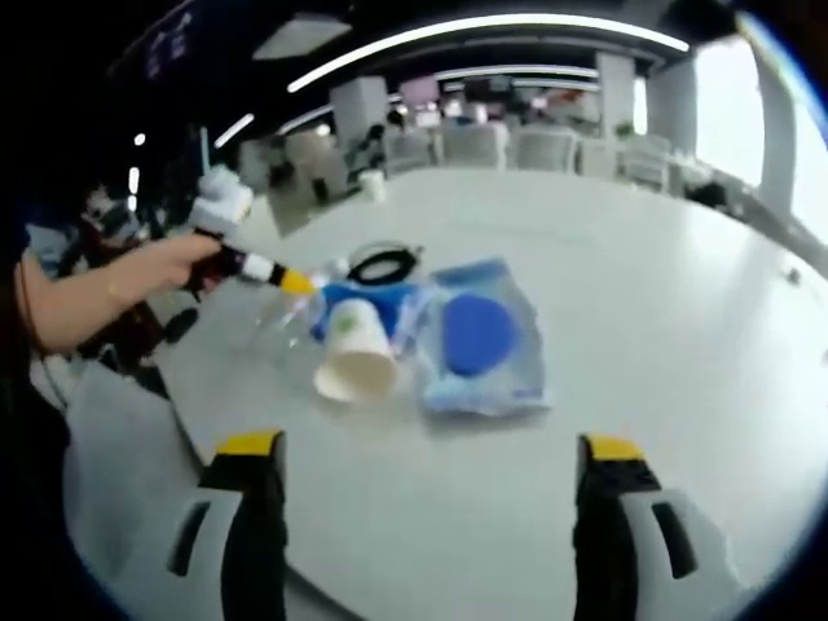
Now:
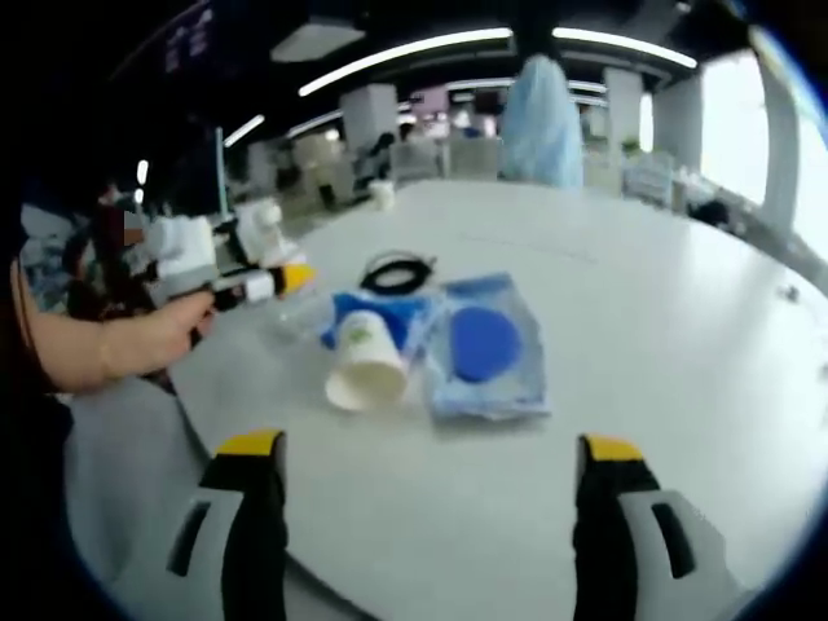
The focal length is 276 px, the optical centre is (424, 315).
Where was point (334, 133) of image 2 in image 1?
[325, 128]
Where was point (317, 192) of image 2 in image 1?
[310, 186]
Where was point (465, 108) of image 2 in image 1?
[455, 96]
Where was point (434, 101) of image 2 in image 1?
[424, 91]
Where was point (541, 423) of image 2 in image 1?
[540, 418]
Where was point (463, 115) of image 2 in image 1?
[454, 104]
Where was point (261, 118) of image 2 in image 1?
[251, 116]
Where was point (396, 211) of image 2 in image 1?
[387, 201]
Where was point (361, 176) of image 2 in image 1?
[354, 169]
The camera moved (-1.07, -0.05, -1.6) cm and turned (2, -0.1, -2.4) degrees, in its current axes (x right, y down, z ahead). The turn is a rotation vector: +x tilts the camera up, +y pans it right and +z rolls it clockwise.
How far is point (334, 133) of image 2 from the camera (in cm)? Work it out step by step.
Same point in image 1: (325, 128)
Lens distortion: too large to triangulate
Depth by eye ≈ 428.3 cm
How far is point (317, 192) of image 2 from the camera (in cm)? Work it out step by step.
Same point in image 1: (310, 186)
Lens distortion: too large to triangulate
Depth by eye ≈ 440.5 cm
